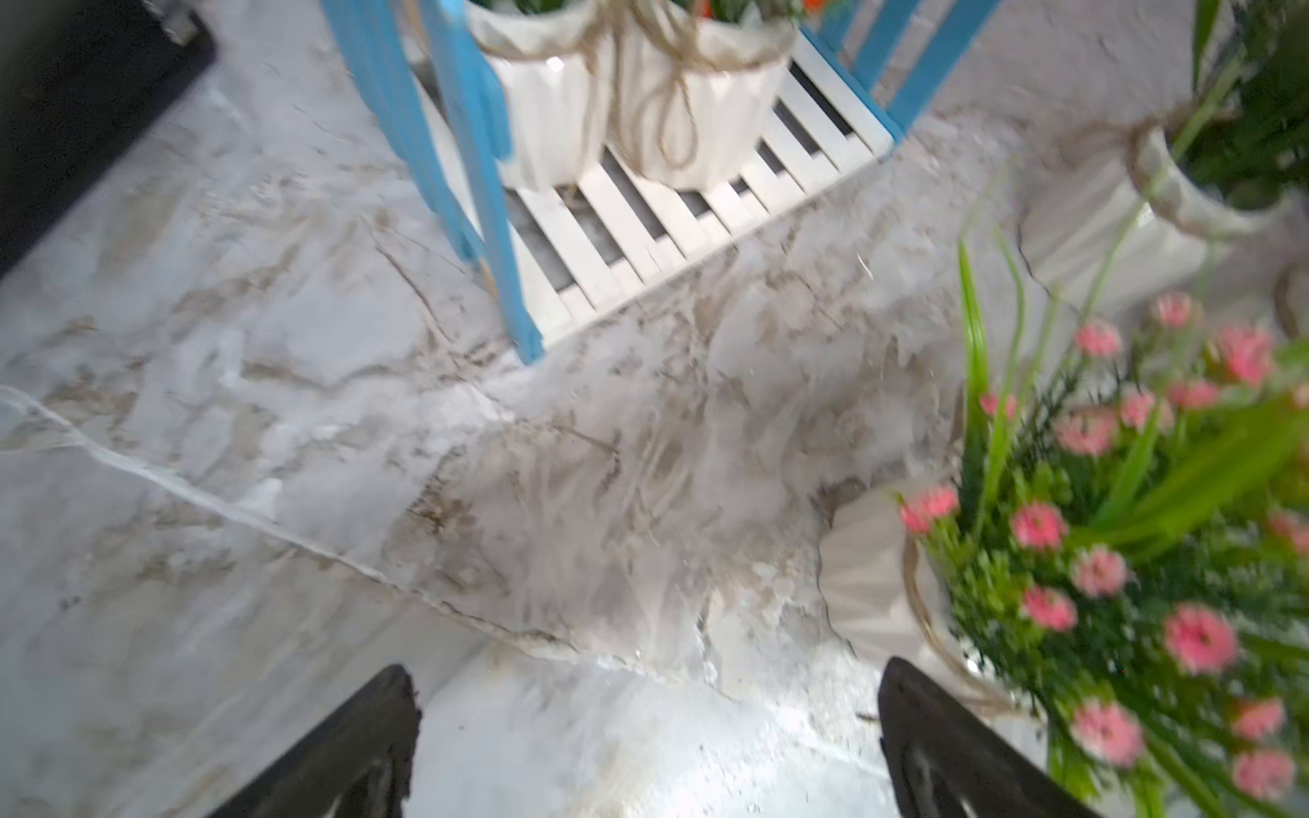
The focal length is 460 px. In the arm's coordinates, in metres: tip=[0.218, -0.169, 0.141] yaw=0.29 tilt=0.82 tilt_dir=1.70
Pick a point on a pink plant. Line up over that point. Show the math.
Pink plant: pixel (1106, 728)
Going straight down, the gripper lands at: (603, 633)
Error right in the picture ≈ 0.101 m
Error up in the picture ≈ -0.010 m
Picture right, in the arm's axes = (cos(yaw), sin(yaw)) = (cos(0.29), sin(0.29)) = (0.958, 0.286)
Picture up, in the arm's axes = (-sin(yaw), cos(yaw)) = (-0.286, 0.958)
Move = error right × picture right + error up × picture up = 0.101 × (0.958, 0.286) + (-0.010) × (-0.286, 0.958) = (0.100, 0.019) m
Goal = tip + move = (0.218, -0.169) + (0.100, 0.019) = (0.318, -0.150) m
Length of the move = √(0.100² + 0.019²) = 0.102 m
Lined up before the move (within 0.02 m)? 0.102 ≥ 0.02, so no
